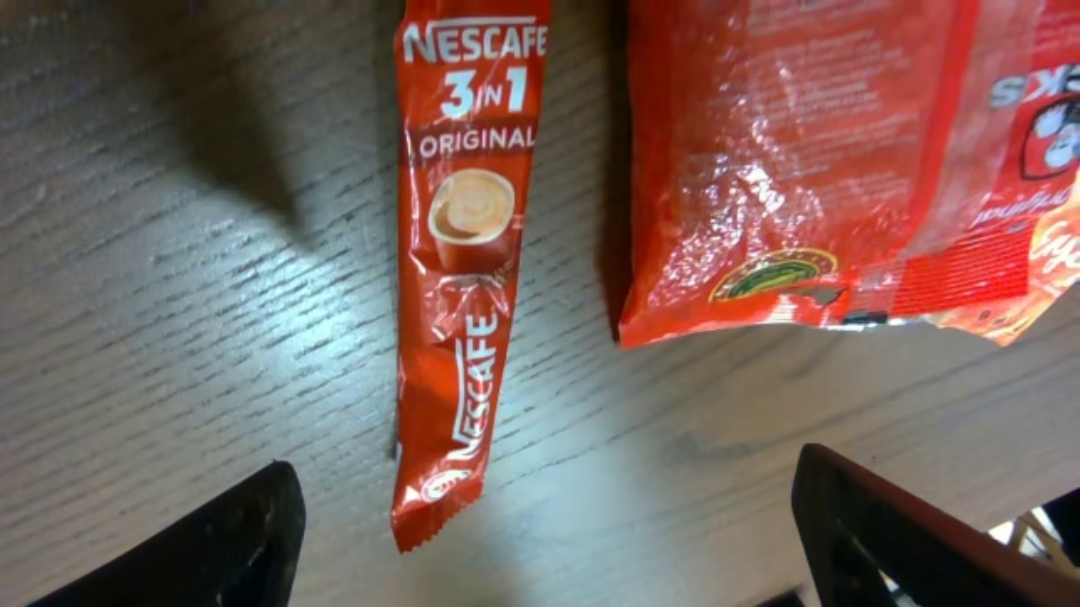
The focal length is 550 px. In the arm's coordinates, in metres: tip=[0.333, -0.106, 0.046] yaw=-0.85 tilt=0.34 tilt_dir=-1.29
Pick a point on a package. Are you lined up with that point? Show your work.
Package: at (856, 125)
Going straight down, the gripper lands at: (477, 349)
Gap right in the picture ~ 0.071 m
Gap up in the picture ~ 0.053 m
Picture right, in the arm's axes = (cos(yaw), sin(yaw)) = (cos(-0.85), sin(-0.85)) = (0.660, -0.751)
Picture up, in the arm's axes = (-sin(yaw), cos(yaw)) = (0.751, 0.660)
Move = gap right * picture right + gap up * picture up = 0.071 * (0.660, -0.751) + 0.053 * (0.751, 0.660) = (0.087, -0.018) m
New position = tip + move = (0.333, -0.106) + (0.087, -0.018) = (0.420, -0.124) m
Length of the move = sqrt(0.087**2 + (-0.018)**2) = 0.089 m
Lined up (within 0.02 m)? 0.089 >= 0.02, so no
